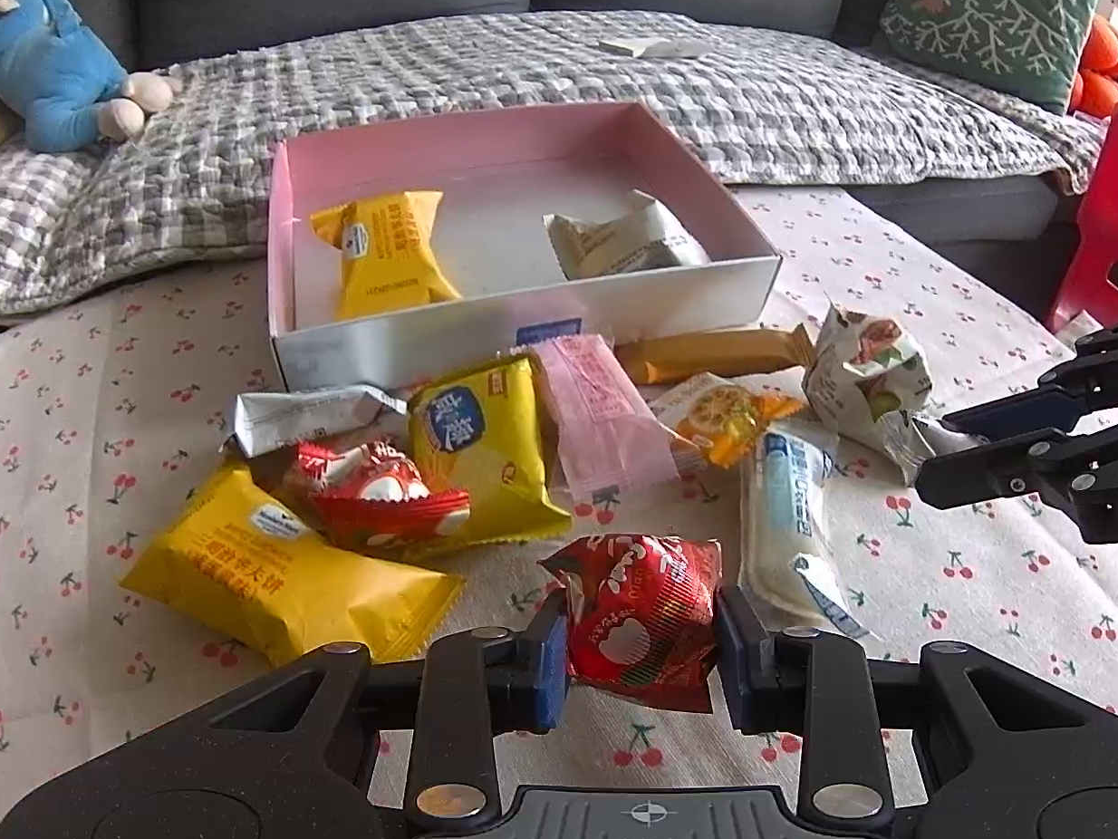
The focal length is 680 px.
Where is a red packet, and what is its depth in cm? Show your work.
Location: (641, 593)
Opposite edges: (623, 696), (632, 535)
Span in pixels = sqrt((632 - 623)^2 + (696 - 535)^2) = 161 px
True span ≈ 3.5 cm
Depth = focal length * true span / span in pixels = 680 * 3.5 / 161 = 14.8 cm
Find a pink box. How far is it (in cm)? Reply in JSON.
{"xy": [505, 168], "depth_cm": 43.6}
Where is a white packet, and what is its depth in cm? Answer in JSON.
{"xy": [787, 568], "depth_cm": 21.9}
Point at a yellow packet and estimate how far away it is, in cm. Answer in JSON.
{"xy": [239, 564], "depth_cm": 17.8}
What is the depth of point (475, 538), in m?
0.23
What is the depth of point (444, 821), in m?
0.06
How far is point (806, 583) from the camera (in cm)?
21.4
